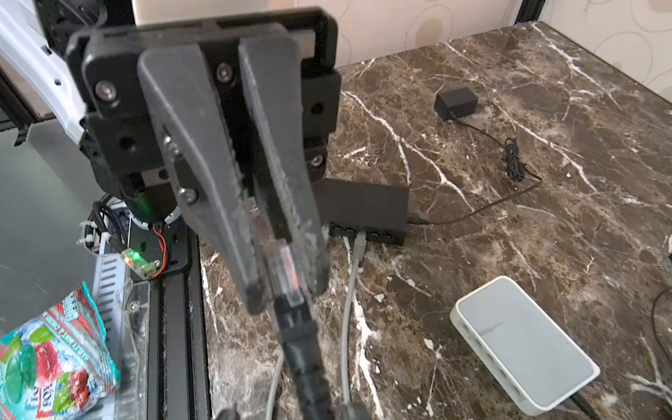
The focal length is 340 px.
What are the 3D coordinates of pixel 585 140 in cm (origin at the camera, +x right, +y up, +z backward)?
(34.1, 8.8, -52.6)

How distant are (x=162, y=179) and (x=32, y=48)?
0.23 m

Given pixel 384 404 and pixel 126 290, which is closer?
pixel 384 404

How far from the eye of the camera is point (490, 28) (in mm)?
809

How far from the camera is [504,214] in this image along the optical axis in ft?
1.46

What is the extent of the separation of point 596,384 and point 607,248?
0.504ft

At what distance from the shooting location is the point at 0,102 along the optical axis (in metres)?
0.52

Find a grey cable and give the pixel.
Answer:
(346,326)

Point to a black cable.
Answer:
(306, 369)

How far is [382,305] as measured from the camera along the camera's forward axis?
0.36m

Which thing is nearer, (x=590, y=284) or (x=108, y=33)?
(x=108, y=33)

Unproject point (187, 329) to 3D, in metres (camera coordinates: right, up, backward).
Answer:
(-0.162, -0.122, -0.344)

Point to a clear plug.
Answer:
(283,271)

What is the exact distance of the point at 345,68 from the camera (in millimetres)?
656

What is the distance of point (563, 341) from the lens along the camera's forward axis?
0.32 metres

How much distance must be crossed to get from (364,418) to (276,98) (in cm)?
8.8

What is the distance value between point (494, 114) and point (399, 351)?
0.39 metres

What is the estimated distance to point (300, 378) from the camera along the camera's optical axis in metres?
0.08

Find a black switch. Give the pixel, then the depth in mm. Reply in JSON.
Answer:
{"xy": [366, 211], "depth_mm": 410}

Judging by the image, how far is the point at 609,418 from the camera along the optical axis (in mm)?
307

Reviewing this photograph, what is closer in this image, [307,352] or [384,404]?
[307,352]
